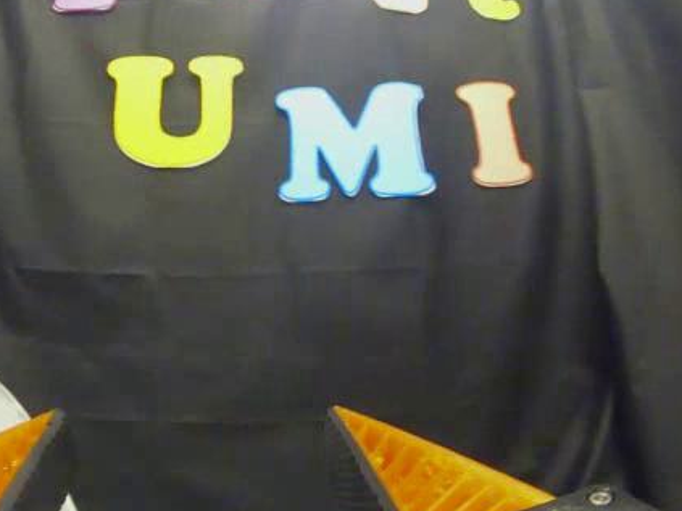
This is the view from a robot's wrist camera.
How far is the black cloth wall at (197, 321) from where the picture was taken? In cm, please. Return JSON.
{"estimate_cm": 111.4}
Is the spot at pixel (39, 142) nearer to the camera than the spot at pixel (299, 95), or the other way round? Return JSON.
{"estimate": "spot at pixel (39, 142)"}
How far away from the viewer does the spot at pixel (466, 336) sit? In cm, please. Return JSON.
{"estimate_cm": 122.2}
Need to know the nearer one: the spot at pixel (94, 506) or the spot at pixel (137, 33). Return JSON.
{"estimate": "spot at pixel (94, 506)"}
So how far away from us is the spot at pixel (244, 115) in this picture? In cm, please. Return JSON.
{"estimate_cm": 120.4}
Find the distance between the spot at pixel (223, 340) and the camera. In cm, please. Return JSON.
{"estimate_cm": 112.0}
